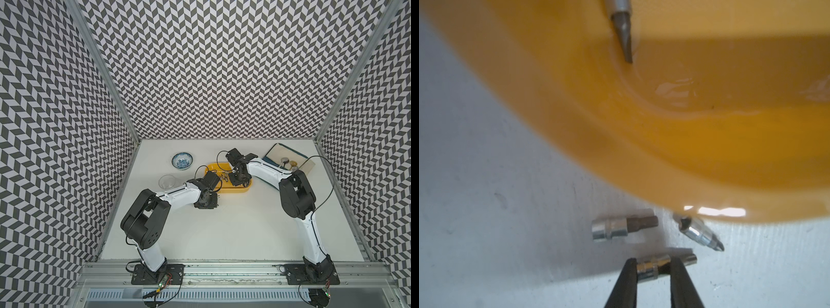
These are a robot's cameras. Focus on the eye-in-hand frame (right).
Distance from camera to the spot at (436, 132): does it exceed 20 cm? no
